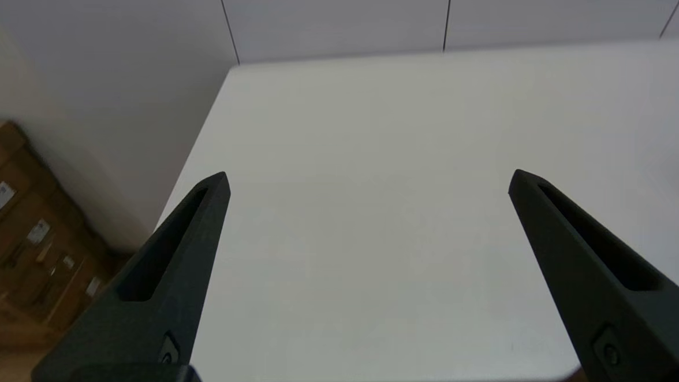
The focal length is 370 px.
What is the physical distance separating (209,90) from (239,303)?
21.71 inches

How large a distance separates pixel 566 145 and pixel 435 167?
0.19 metres

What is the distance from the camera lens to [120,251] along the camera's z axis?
1.28 meters

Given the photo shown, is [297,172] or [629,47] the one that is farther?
[629,47]

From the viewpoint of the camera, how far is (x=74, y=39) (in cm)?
70.7

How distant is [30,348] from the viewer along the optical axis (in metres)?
1.12

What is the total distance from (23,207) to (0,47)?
0.40 metres

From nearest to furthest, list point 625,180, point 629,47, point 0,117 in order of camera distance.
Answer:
point 625,180 → point 629,47 → point 0,117

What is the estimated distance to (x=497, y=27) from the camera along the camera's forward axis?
67.2 centimetres

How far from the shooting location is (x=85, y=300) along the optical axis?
46.23 inches

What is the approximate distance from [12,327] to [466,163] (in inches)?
49.24

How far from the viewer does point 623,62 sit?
0.64 m

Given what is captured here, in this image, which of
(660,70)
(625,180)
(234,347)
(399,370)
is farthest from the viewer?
(660,70)

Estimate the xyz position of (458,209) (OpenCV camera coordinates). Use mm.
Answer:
(137, 22, 428)

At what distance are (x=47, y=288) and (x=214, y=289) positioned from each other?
94.7cm

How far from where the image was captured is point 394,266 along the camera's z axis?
37.9 centimetres

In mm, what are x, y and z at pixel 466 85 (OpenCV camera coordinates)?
(211, -174, 614)

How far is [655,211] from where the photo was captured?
406 mm

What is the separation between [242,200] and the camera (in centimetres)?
46.0

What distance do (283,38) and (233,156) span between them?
29.2 centimetres

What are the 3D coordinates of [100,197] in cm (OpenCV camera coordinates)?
(-67.7, 1.8, 106.4)

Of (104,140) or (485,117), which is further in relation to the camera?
(104,140)

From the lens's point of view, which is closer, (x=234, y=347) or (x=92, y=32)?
(x=234, y=347)
